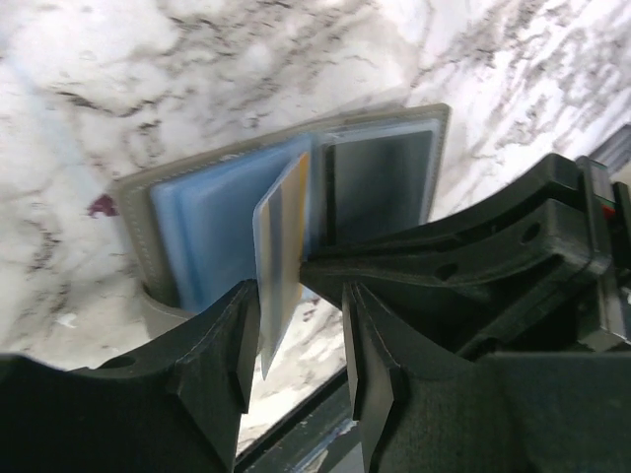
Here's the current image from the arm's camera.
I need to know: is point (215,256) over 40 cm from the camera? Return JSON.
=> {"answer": false}
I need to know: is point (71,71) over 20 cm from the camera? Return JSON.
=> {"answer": false}
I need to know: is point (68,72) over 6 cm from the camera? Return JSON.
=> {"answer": true}
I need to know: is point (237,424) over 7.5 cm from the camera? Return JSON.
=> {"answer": true}
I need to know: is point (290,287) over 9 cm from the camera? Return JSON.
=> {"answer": true}
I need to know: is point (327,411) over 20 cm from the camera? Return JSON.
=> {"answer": true}
